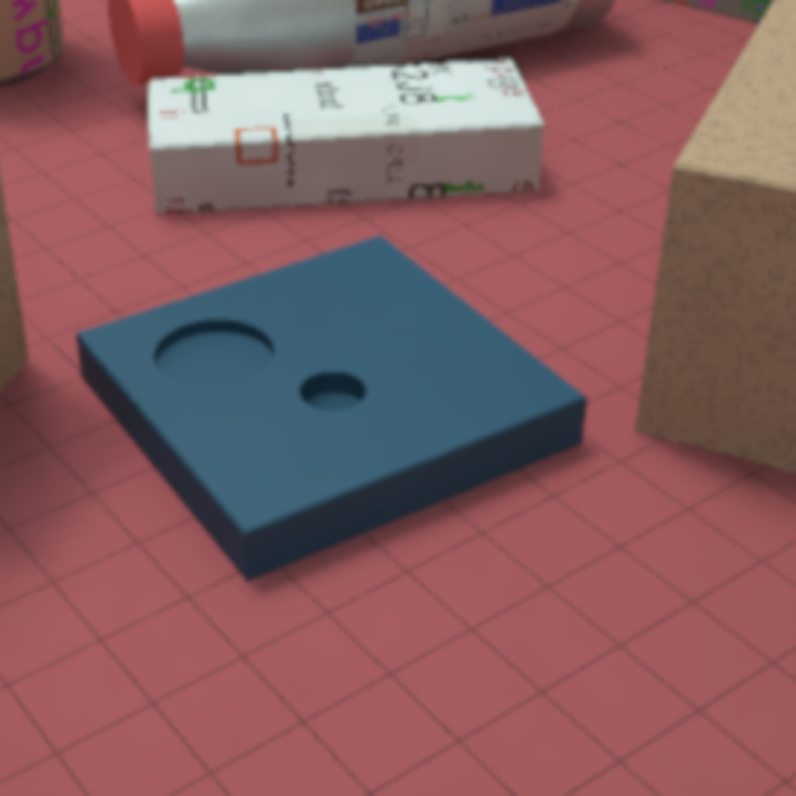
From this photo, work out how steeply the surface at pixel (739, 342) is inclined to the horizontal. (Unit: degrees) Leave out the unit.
90
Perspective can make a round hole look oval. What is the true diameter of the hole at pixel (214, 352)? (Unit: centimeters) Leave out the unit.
2.7
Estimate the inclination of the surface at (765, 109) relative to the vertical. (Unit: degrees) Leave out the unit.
90
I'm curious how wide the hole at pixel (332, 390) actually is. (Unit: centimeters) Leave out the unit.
1.4
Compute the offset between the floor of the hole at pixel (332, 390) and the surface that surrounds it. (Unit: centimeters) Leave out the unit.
0.6
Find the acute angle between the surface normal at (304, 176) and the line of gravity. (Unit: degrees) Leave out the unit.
90
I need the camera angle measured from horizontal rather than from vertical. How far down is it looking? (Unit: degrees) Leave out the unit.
36
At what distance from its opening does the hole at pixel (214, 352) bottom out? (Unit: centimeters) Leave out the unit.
0.4
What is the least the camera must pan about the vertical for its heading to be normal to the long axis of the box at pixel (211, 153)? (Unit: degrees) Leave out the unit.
8
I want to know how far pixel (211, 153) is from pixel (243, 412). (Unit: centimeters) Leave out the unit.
10.8
